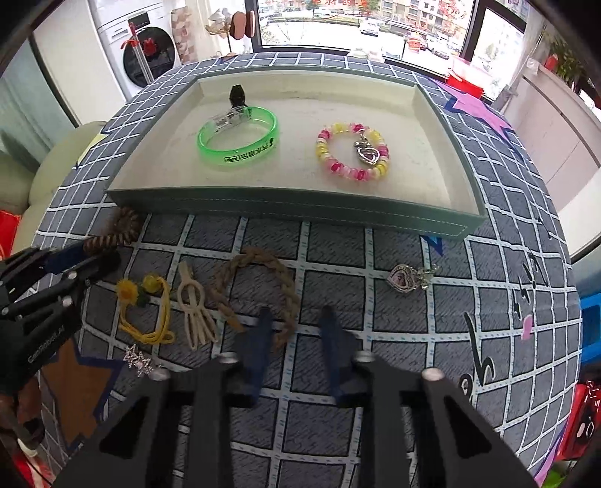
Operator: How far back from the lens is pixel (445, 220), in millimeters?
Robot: Around 123 mm.
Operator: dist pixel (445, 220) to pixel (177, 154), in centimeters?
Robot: My estimate is 23.4 cm.
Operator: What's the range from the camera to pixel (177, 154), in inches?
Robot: I'd say 7.5 in.
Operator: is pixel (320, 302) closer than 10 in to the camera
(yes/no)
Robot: Yes.
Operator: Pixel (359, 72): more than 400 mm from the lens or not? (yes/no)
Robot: No.
